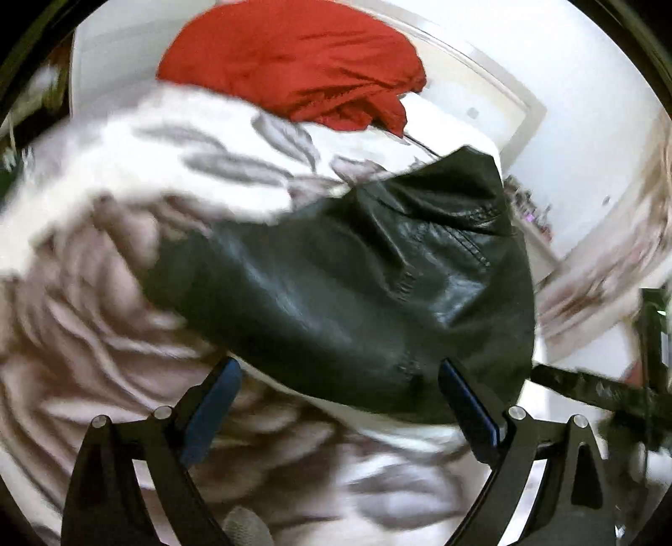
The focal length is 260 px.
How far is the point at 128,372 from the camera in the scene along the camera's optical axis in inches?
7.86

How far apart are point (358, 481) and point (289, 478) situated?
8.1 cm

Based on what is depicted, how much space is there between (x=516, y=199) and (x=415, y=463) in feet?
5.442

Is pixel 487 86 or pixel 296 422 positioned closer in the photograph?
pixel 296 422

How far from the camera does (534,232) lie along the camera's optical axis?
51.67 inches

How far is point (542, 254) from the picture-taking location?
1239mm

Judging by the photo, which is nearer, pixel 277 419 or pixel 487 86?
pixel 277 419

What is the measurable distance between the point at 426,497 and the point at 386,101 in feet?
2.880

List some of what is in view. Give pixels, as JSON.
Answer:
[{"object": "black leather jacket", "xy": [357, 286]}, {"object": "red garment", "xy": [294, 63]}, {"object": "floral cloth", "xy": [609, 261]}, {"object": "white wall", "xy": [588, 105]}]

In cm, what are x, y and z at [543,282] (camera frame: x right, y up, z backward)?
(130.6, 1.6, -127.8)

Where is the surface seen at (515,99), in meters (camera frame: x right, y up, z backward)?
(0.922, 0.974, -0.851)

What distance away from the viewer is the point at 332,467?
9.31 inches

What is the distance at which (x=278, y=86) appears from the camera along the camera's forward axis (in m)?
0.474

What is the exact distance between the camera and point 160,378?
0.712 ft

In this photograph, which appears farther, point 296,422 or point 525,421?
point 296,422

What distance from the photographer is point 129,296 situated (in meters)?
0.228

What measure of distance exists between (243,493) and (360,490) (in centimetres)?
13.2

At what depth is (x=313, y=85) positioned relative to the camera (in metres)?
0.491
